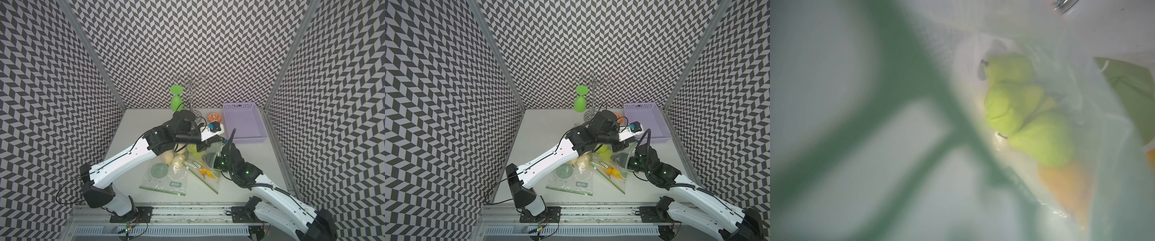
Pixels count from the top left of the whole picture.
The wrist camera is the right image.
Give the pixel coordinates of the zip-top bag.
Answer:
(853, 62)

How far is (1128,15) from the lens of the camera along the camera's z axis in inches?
8.38

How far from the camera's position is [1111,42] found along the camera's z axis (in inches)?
8.84

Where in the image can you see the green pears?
[1020, 108]

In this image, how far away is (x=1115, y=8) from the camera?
0.748 ft

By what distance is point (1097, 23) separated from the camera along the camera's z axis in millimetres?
244
